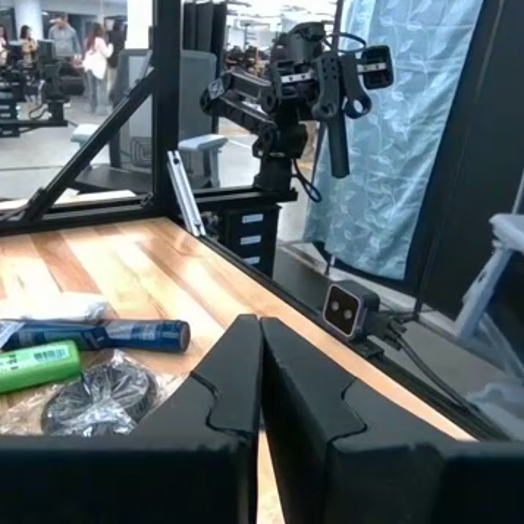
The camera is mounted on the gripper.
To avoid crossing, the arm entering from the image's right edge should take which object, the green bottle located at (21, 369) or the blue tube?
The blue tube.

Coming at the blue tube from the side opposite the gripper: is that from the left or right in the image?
Left.

